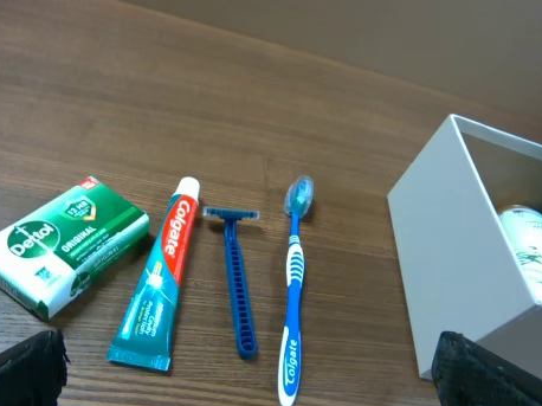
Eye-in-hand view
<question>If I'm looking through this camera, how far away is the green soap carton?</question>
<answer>about 21.3 cm</answer>
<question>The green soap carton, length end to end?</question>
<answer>about 8.6 cm</answer>
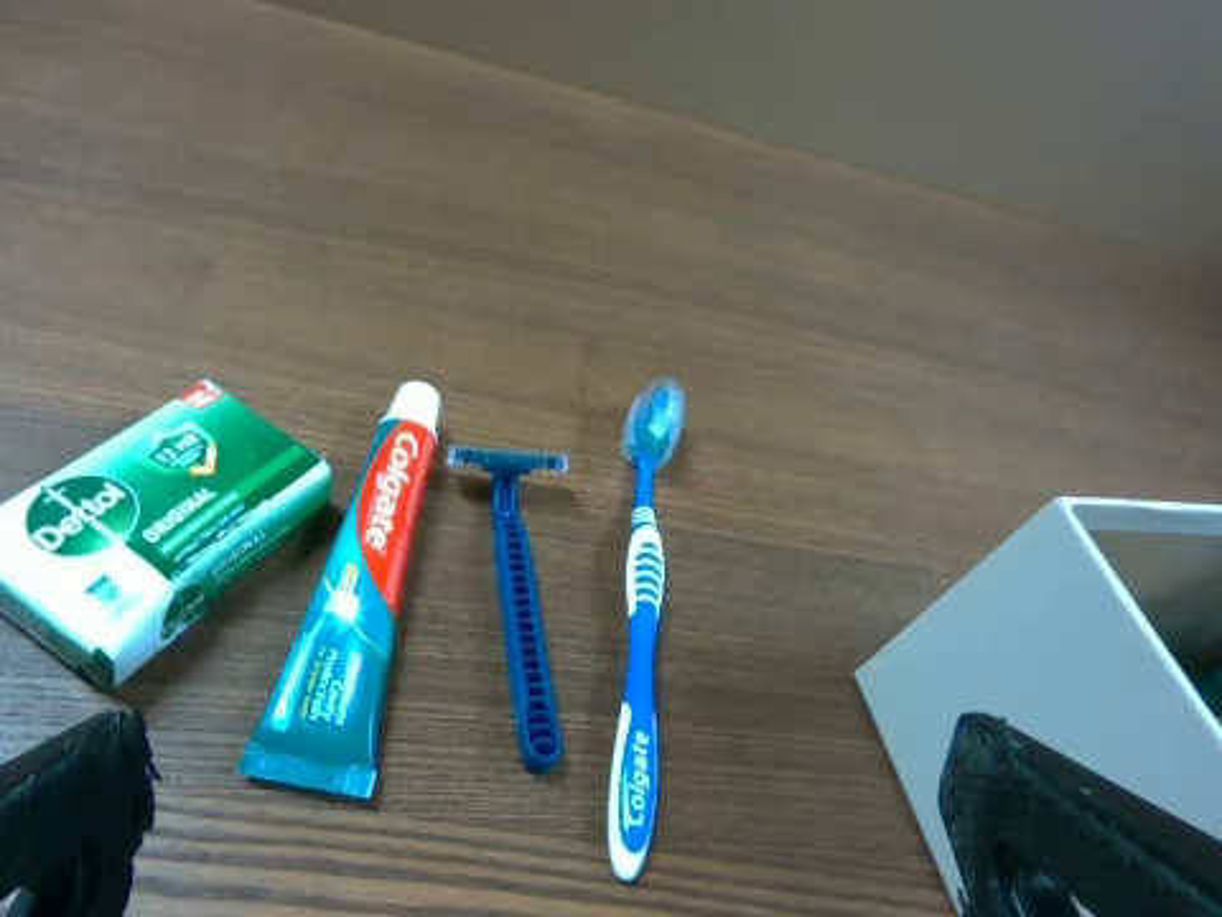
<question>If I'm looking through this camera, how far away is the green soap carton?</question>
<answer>about 21.3 cm</answer>
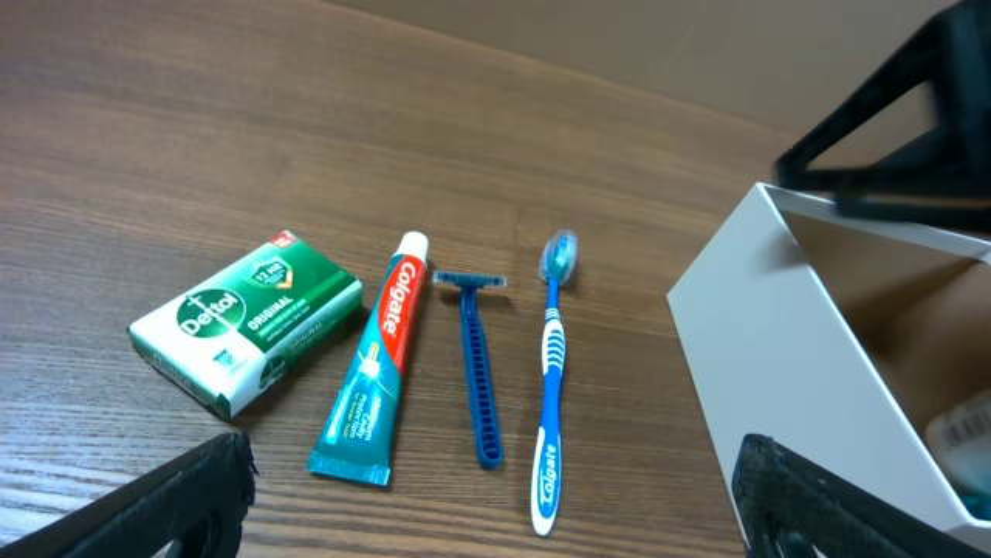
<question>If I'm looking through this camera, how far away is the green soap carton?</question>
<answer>about 21.4 cm</answer>
